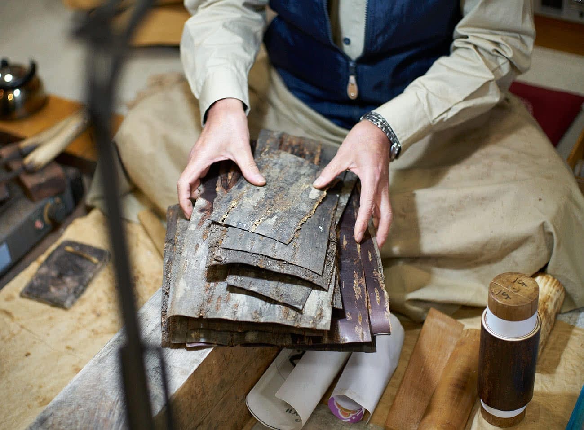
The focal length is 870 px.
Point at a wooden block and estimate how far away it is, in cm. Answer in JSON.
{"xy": [424, 371], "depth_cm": 121.3}
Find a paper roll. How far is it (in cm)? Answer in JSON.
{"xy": [367, 376], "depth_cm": 116.9}
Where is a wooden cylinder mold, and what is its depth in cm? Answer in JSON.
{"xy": [508, 348], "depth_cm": 102.7}
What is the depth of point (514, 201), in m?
1.281
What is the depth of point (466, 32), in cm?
127.1
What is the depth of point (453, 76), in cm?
125.1
